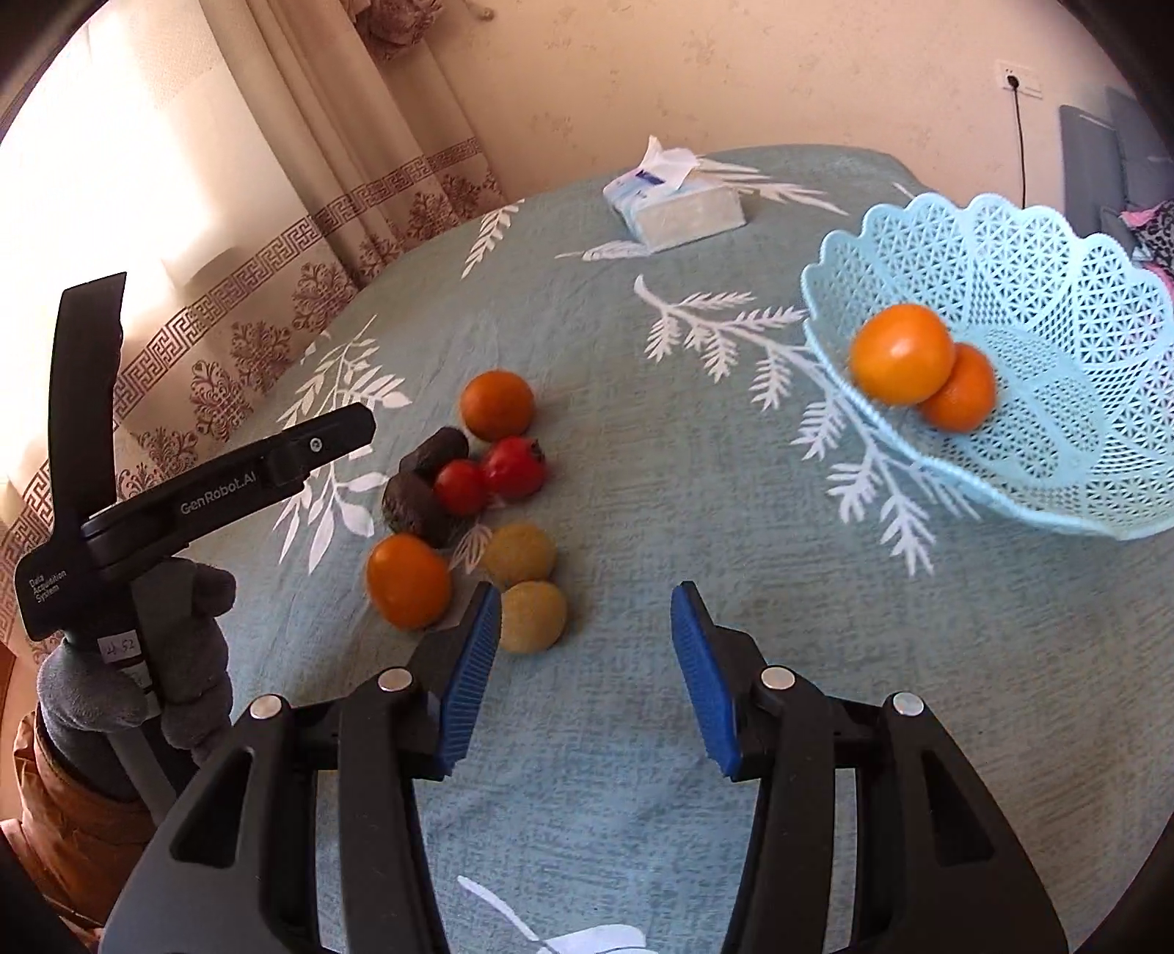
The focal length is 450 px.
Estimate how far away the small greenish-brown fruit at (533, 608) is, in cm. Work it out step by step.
Real size ≈ 2.5 cm
Endpoints: (532, 652), (535, 581)
Apparent size = √((535 − 532)² + (652 − 581)²) = 71 px
Distance = focal length × real size ÷ apparent size = 450 × 2.5 ÷ 71 = 15.8 cm
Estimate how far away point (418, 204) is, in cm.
74.6
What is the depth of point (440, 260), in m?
0.529
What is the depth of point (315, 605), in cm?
21.3
